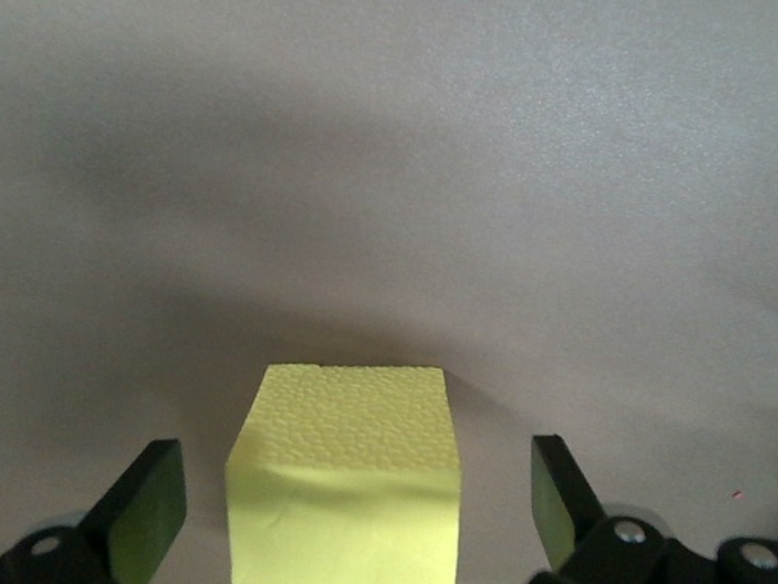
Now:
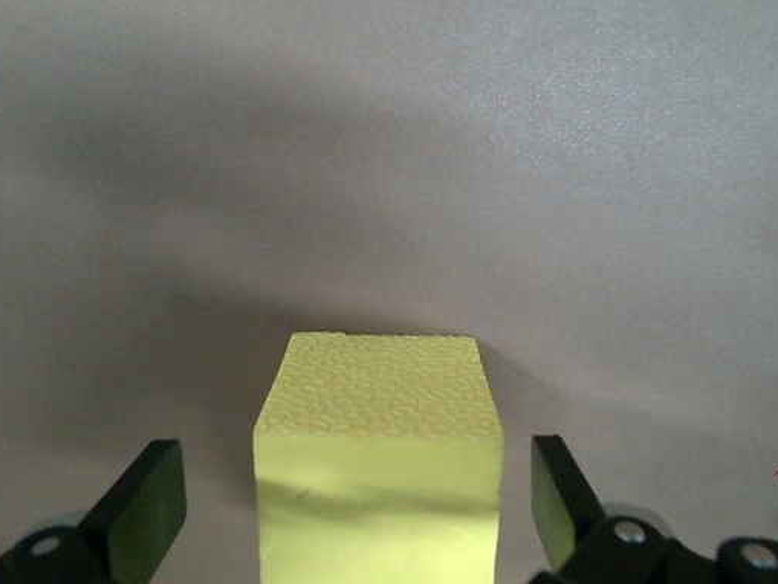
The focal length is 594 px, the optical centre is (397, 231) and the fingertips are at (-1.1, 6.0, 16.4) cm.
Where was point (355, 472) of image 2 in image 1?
[322, 501]
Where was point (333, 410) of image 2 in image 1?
[302, 443]
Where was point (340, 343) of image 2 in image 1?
[313, 375]
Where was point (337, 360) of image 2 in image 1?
[309, 392]
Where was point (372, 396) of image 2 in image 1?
[339, 429]
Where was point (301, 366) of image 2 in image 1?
[275, 399]
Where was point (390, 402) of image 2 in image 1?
[356, 435]
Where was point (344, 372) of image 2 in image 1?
[315, 405]
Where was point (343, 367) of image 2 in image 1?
[314, 400]
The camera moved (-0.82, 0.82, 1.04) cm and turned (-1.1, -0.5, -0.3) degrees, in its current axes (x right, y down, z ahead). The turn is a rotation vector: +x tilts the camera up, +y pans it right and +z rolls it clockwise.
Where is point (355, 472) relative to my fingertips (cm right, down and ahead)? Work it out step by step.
Match in image 1: (322, 501)
Lens distortion: small
Corrected for the turn = (322, 501) rotated by (1.1, 0.5, 0.3) degrees = (327, 487)
Parallax in x = 327 - 355 = -28 px
Pixels from centre = 327 - 397 = -70 px
Depth = (focal length · move right - pixels from centre · move ahead) / parallax = (594 · (-0.82) - (-70) · 1.04) / (-28) = (-487.08 - (-72.8)) / (-28) = -414.28 / (-28) = 14.8 cm
Right of the camera = (x - centre x) · depth / focal length = (355 - 397) · 14.8 / 594 = -1.0 cm
Down from the camera = (y - centre y) · depth / focal length = (472 - 231) · 14.8 / 594 = 6.0 cm
Offset = (right, down, depth) - fingertips = (-1.0, 6.0, 14.8) - (-1.1, 6.0, 16.4) = (0.1, 0.0, -1.6) cm
Would the fingertips close on that exact spot? yes
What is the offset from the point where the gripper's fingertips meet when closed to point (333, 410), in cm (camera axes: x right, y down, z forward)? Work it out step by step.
Match in image 1: (302, 443)
Lens distortion: small
Corrected for the turn = (302, 443) rotated by (1.1, 0.5, 0.3) degrees = (307, 429)
Parallax in x = 307 - 333 = -26 px
Pixels from centre = 307 - 397 = -90 px
Depth = (focal length · move right - pixels from centre · move ahead) / parallax = (594 · (-0.82) - (-90) · 1.04) / (-26) = (-487.08 - (-93.6)) / (-26) = -393.48 / (-26) = 15.1 cm
Right of the camera = (x - centre x) · depth / focal length = (333 - 397) · 15.1 / 594 = -1.6 cm
Down from the camera = (y - centre y) · depth / focal length = (410 - 231) · 15.1 / 594 = 4.6 cm
Offset = (right, down, depth) - fingertips = (-1.6, 4.6, 15.1) - (-1.1, 6.0, 16.4) = (-0.5, -1.4, -1.3) cm
Would the fingertips close on that exact spot? maybe
